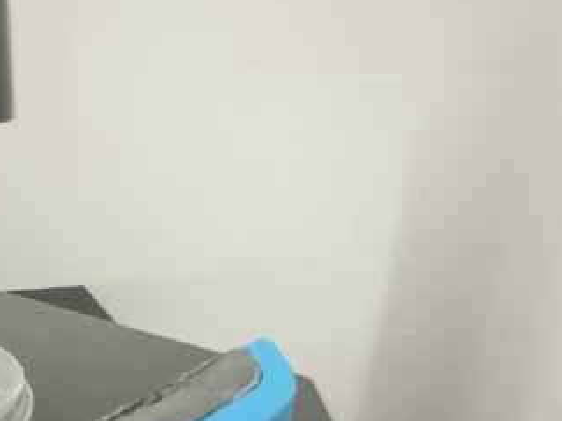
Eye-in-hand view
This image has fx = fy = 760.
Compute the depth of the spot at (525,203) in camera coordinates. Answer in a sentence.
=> The camera is 29.9 centimetres from the spot at (525,203).
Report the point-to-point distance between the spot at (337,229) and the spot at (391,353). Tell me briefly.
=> Looks like 6.1 centimetres.
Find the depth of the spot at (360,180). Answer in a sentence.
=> I'd say 35.4 centimetres.
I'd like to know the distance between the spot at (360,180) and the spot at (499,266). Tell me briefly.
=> Straight line: 7.5 centimetres.
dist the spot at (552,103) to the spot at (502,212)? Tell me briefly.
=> Around 4.3 centimetres, point to point.
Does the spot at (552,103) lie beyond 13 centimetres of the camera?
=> yes
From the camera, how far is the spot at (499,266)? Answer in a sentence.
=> I'd estimate 30.7 centimetres.
